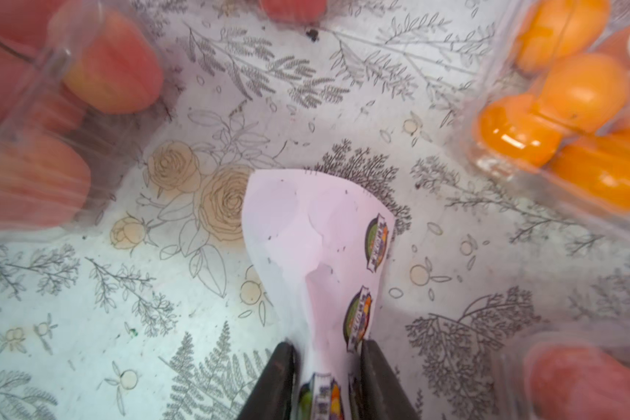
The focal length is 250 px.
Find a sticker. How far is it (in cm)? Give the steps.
Pixel: (320, 413)
Edges: (298, 407), (342, 407)
Size in the image = 342 - 298 = 44 px
Real size: about 1.3 cm
Distance from the camera = focal length * real size / size in the image = 250 * 1.3 / 44 = 7.4 cm
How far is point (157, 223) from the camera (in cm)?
13.0
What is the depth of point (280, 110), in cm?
13.9
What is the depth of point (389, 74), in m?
0.140
